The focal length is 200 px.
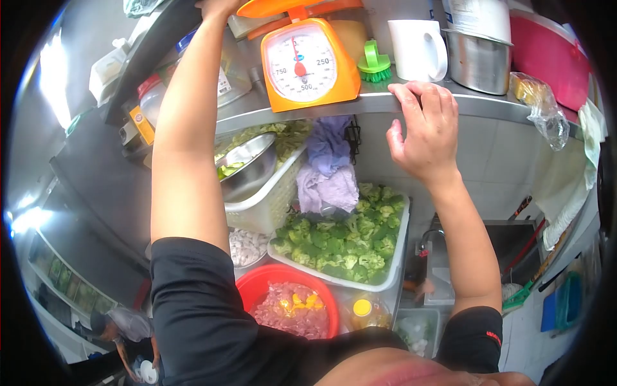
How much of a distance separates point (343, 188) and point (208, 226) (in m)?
0.285

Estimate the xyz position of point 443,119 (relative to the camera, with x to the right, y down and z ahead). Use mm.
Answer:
(155, -78, 185)

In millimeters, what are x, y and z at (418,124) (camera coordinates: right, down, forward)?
(122, -71, 195)

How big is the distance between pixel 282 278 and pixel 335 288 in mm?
215

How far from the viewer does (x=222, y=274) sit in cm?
15.0

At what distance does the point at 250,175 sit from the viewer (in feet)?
1.084

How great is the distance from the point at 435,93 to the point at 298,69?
0.171 m

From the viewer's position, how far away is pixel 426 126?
192mm

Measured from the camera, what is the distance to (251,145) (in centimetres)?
39.8

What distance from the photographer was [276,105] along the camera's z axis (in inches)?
10.35

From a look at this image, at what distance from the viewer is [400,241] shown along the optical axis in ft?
1.665

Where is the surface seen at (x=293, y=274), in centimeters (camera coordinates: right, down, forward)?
(-6.6, 32.4, 67.9)

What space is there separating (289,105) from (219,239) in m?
0.192

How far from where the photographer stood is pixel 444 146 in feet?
0.651

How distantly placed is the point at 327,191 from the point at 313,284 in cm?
42.0

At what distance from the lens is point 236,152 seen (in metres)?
0.431

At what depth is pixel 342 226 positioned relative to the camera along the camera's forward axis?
22.84 inches
